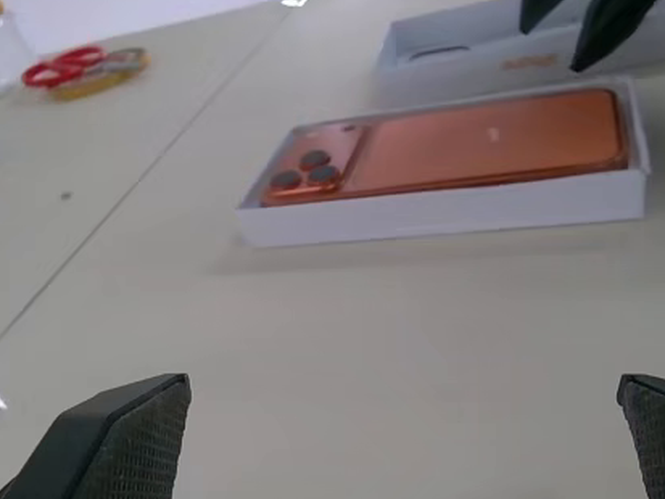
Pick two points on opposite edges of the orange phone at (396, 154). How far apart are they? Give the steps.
True span ≈ 15.9 cm
Endpoints: (270, 170), (623, 127)
Span in the image = sqrt((623 - 270)^2 + (170 - 127)^2) = 356 px
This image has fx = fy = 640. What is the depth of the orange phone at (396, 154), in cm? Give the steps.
Distance = focal length * true span / span in the image = 640 * 15.9 / 356 = 28.6 cm
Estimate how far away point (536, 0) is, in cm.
33.4
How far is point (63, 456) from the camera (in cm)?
6.9
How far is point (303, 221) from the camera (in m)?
0.283
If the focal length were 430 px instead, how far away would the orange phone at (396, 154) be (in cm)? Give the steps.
Distance = focal length * true span / span in the image = 430 * 15.9 / 356 = 19.2 cm
